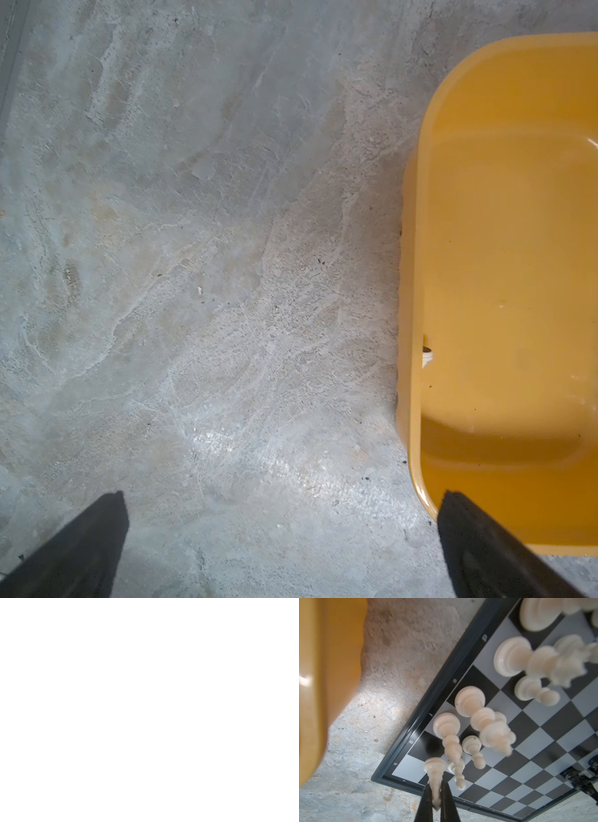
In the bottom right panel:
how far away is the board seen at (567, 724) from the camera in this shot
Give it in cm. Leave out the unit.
12.0
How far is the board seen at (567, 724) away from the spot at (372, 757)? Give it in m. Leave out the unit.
0.186
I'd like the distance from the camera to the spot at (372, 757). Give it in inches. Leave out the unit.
4.8
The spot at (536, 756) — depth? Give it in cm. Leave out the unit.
13.4
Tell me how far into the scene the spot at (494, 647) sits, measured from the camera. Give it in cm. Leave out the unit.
7.9
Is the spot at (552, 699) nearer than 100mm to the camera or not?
Yes
